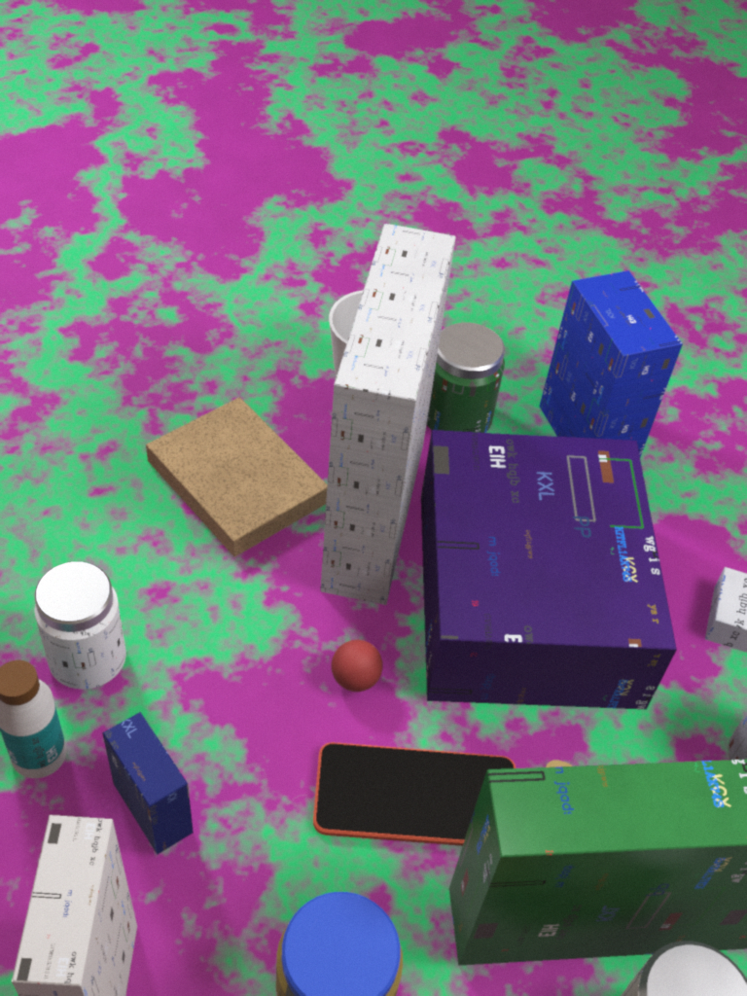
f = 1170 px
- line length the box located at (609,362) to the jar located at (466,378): 13.6 cm
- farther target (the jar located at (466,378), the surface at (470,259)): the surface at (470,259)
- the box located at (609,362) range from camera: 104.2 cm
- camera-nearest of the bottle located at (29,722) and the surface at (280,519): the bottle located at (29,722)
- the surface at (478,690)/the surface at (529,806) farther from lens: the surface at (478,690)
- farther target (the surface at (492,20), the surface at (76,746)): the surface at (492,20)
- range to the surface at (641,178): 147.8 cm
